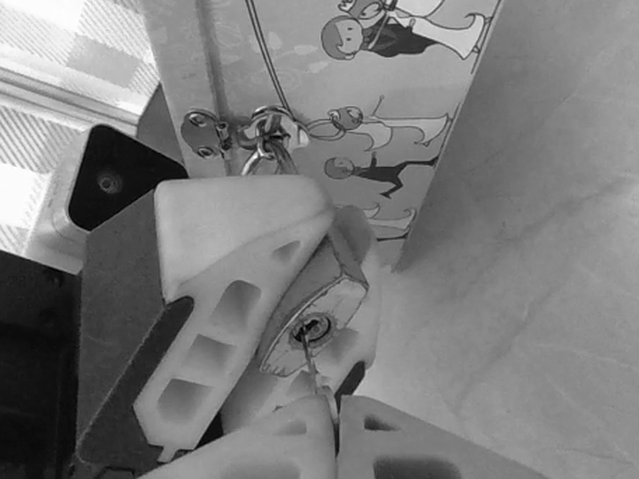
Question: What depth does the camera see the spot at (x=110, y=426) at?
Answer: approximately 110mm

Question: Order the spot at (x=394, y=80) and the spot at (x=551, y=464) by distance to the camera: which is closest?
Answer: the spot at (x=394, y=80)

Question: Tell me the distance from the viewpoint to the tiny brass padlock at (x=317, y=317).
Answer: approximately 116mm

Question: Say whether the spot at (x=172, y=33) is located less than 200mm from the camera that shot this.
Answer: yep

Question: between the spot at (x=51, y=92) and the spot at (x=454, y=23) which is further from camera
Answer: the spot at (x=51, y=92)

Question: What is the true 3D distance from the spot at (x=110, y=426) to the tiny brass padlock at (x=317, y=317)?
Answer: approximately 46mm

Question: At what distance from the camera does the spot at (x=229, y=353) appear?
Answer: approximately 119mm

